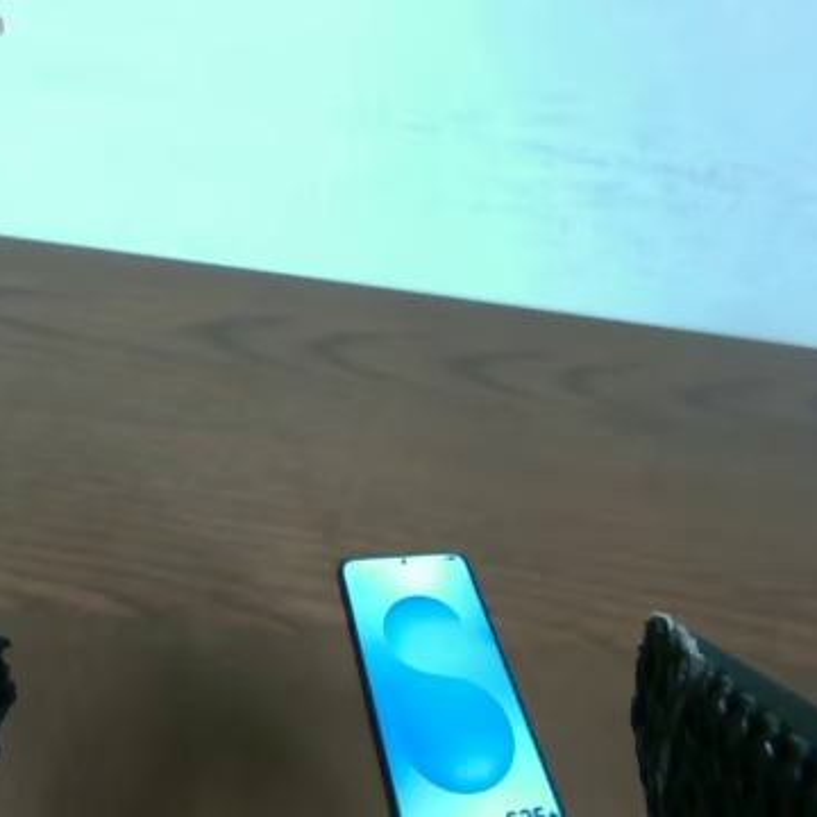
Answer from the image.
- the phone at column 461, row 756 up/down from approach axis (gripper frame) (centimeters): down: 21.6
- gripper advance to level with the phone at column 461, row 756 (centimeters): 15.9
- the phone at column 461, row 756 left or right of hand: right
